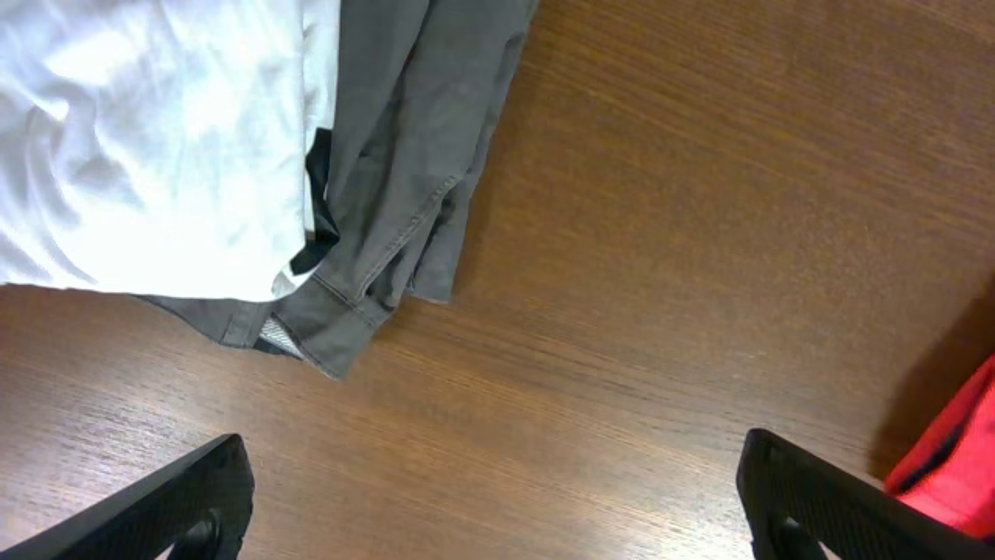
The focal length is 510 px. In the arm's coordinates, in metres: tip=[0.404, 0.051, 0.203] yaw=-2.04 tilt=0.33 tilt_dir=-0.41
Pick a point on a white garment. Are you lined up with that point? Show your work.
White garment: pixel (167, 94)
Spot straight below the gripper: (505, 292)
Offset right in the image ≈ -0.137 m
Offset up in the image ≈ 0.093 m
Image right, in the arm's axes = (cos(yaw), sin(yaw)) = (cos(-2.04), sin(-2.04)) = (-0.452, -0.892)
Image up, in the arm's axes = (-sin(yaw), cos(yaw)) = (0.892, -0.452)
Move = offset right × image right + offset up × image up = -0.137 × (-0.452, -0.892) + 0.093 × (0.892, -0.452) = (0.145, 0.080) m
New position = tip + move = (0.404, 0.051) + (0.145, 0.080) = (0.549, 0.131) m
Distance to move = √(0.145² + 0.080²) = 0.166 m
Lined up (within 0.02 m)? 0.166 ≥ 0.02, so no
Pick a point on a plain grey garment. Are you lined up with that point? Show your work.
Plain grey garment: pixel (429, 53)
Spot straight below the gripper: (505, 292)
Offset right in the image ≈ -0.038 m
Offset up in the image ≈ 0.123 m
Image right, in the arm's axes = (cos(yaw), sin(yaw)) = (cos(-2.04), sin(-2.04)) = (-0.452, -0.892)
Image up, in the arm's axes = (-sin(yaw), cos(yaw)) = (0.892, -0.452)
Move = offset right × image right + offset up × image up = -0.038 × (-0.452, -0.892) + 0.123 × (0.892, -0.452) = (0.127, -0.022) m
New position = tip + move = (0.404, 0.051) + (0.127, -0.022) = (0.531, 0.029) m
Distance to move = √(0.127² + (-0.022)²) = 0.129 m
Lined up (within 0.02 m)? 0.129 ≥ 0.02, so no
